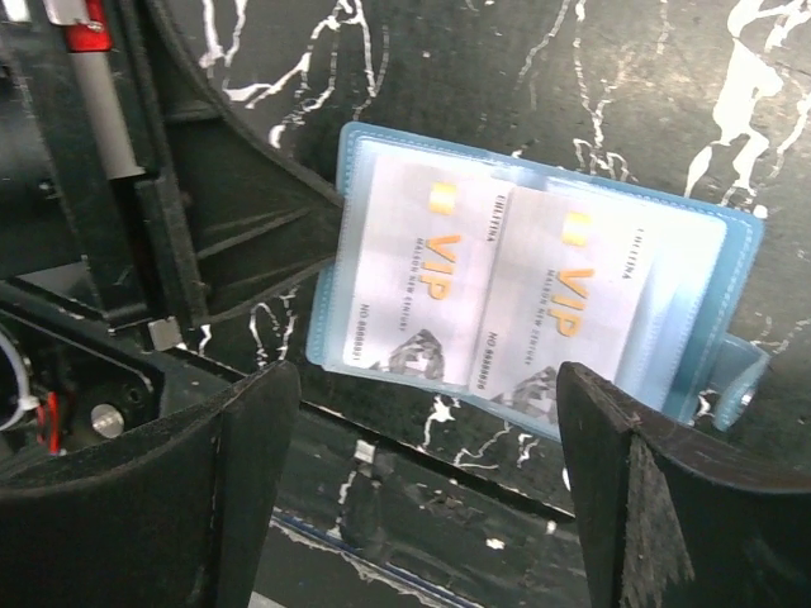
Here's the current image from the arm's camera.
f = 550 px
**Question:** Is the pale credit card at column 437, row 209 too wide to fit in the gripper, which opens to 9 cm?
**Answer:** nope

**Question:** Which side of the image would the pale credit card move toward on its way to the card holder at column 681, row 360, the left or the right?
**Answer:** right

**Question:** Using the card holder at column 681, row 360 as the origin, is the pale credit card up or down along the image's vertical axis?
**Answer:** up

